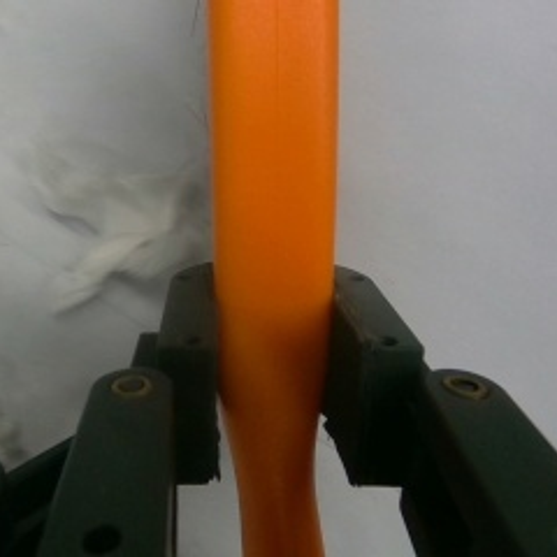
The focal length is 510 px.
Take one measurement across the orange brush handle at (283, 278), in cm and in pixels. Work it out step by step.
Physical span ≈ 2.0 cm
Opposite edges: (216, 278), (330, 278)
Span in pixels = 330 − 216 = 114 px
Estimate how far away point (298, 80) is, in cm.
8.1
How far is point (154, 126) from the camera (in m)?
0.16
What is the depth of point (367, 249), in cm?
16.6
